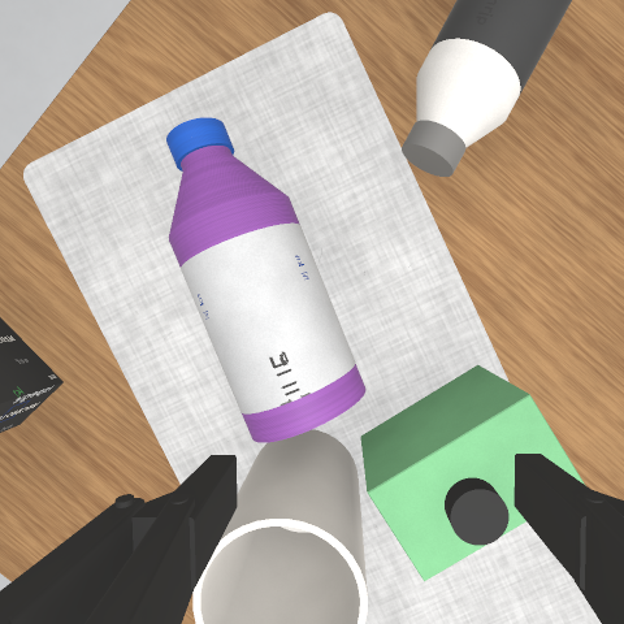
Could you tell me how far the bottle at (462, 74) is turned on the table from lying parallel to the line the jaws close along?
about 61 degrees

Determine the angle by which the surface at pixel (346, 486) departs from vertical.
about 0 degrees

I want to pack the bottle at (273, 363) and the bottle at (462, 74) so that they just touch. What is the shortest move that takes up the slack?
about 6.4cm

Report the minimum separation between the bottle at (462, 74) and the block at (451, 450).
about 10.8cm

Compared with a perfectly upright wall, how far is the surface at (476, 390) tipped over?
about 0 degrees

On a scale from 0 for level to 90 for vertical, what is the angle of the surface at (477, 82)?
about 29 degrees

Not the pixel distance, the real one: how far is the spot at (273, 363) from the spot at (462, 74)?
about 15.7cm

